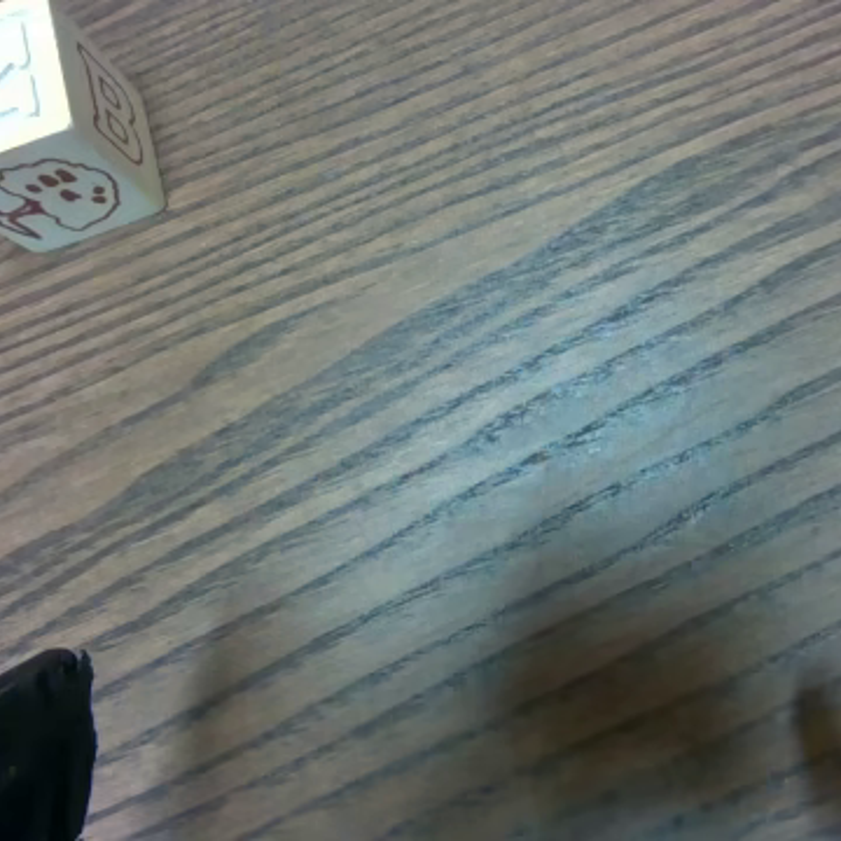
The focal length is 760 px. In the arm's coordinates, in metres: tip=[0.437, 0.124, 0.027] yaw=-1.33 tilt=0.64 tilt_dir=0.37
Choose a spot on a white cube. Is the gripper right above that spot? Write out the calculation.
White cube: pixel (19, 115)
Where the gripper would land: (514, 663)
Offset right in the picture ~ -0.081 m
Offset up in the picture ~ 0.089 m
Picture right, in the arm's axes = (cos(yaw), sin(yaw)) = (cos(-1.33), sin(-1.33)) = (0.238, -0.971)
Picture up, in the arm's axes = (-sin(yaw), cos(yaw)) = (0.971, 0.238)
Move = offset right * picture right + offset up * picture up = -0.081 * (0.238, -0.971) + 0.089 * (0.971, 0.238) = (0.067, 0.100) m
New position = tip + move = (0.437, 0.124) + (0.067, 0.100) = (0.504, 0.224) m
Distance to move = sqrt(0.067**2 + 0.100**2) = 0.120 m
Lined up (within 0.02 m)? 0.120 >= 0.02, so no
